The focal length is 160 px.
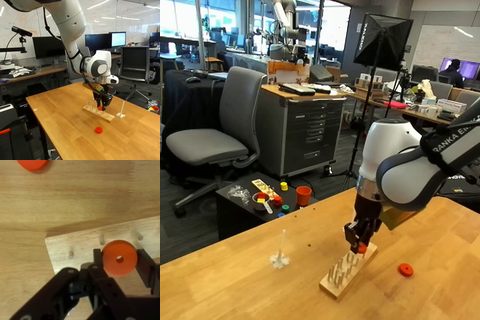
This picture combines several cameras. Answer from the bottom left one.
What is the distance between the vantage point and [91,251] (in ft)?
0.662

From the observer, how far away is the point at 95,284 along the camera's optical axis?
100mm

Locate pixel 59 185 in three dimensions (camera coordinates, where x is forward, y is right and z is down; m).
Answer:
(0.188, -0.024, -0.063)

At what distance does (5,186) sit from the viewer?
0.626ft

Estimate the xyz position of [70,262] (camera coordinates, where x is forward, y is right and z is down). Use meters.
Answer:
(0.209, -0.012, 0.029)

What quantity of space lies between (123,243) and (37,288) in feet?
0.473

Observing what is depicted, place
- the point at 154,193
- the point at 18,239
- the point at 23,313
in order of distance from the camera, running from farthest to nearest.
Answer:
the point at 18,239 > the point at 154,193 > the point at 23,313

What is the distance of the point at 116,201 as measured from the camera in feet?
0.630

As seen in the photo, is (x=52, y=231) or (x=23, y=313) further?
(x=52, y=231)

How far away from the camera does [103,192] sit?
0.189m

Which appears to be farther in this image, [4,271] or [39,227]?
[4,271]

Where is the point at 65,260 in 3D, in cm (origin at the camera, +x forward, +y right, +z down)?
(20.8, -1.8, 2.6)

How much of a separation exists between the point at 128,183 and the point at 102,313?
0.498 feet

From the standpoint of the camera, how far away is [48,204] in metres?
0.196

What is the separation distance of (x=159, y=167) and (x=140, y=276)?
0.403 feet

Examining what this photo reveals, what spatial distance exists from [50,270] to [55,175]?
0.395 ft

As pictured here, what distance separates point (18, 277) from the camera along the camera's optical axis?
228 mm

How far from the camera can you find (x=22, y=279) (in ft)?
0.752

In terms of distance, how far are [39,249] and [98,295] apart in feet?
0.439

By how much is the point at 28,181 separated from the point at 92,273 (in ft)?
0.436

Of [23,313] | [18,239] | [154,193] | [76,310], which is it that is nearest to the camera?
[23,313]

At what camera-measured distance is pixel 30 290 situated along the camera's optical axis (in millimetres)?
234
